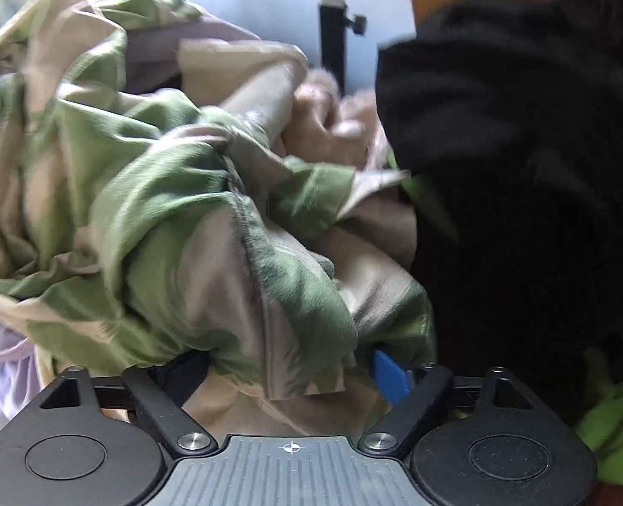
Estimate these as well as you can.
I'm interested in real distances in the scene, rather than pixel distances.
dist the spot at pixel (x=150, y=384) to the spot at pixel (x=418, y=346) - 9.6 centimetres.
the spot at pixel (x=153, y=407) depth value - 6.3 centimetres.
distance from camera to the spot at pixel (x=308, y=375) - 10.2 centimetres.
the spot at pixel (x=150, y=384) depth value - 7.3 centimetres.
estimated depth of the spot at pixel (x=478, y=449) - 4.8 centimetres.
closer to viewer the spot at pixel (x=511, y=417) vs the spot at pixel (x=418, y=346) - The spot at pixel (x=511, y=417).
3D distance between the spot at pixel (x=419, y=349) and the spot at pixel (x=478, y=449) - 6.8 centimetres.
